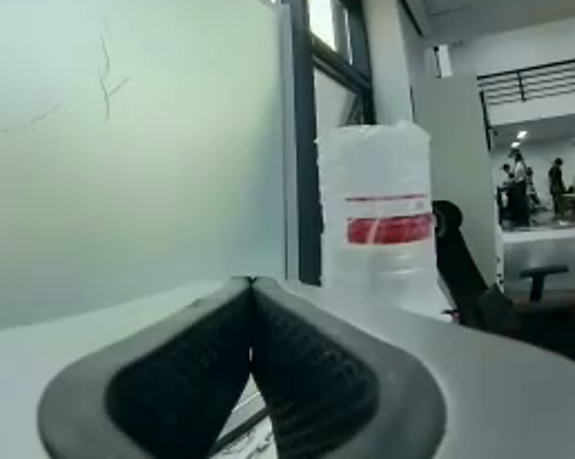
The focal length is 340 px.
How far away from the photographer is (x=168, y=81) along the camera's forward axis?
826mm

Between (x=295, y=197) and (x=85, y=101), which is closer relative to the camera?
(x=85, y=101)

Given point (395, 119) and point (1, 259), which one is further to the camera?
point (395, 119)

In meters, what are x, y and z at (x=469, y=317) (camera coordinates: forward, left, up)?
(1.553, -0.831, -0.442)

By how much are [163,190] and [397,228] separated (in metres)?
0.585

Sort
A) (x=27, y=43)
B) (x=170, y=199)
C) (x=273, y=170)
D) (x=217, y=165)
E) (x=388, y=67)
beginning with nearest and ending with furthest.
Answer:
(x=27, y=43) < (x=170, y=199) < (x=217, y=165) < (x=273, y=170) < (x=388, y=67)

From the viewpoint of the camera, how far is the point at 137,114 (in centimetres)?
75.9

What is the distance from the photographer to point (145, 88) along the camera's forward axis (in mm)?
770

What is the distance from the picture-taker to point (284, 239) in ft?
4.571

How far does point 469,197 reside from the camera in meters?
1.875

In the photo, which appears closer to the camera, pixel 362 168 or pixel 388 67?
pixel 362 168

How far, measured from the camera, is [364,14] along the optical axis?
2015 millimetres

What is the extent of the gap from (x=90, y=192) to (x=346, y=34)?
2.024 m

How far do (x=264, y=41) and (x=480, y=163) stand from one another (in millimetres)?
1428

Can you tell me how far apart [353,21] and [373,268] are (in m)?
2.012

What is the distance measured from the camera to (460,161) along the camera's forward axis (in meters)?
1.875

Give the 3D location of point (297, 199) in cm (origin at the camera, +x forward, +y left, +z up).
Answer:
(137.1, -4.1, 11.8)

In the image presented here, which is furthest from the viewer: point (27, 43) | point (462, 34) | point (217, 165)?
point (462, 34)

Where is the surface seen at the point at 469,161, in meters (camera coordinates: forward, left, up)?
(1.854, -1.068, 0.341)

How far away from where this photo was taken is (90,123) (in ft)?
2.153

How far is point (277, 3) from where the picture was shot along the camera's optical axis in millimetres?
1277

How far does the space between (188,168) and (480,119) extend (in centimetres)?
171.9

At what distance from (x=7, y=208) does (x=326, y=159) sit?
695 millimetres
